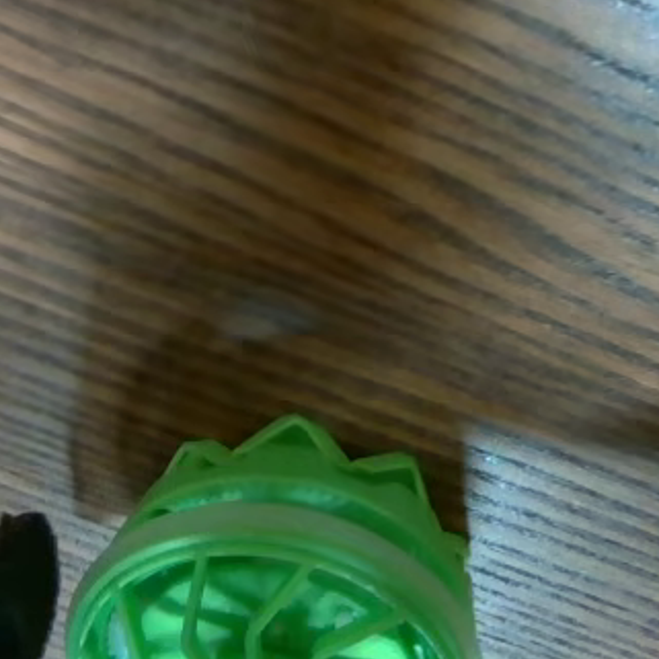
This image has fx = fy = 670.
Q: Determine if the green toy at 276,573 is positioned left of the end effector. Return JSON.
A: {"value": true}
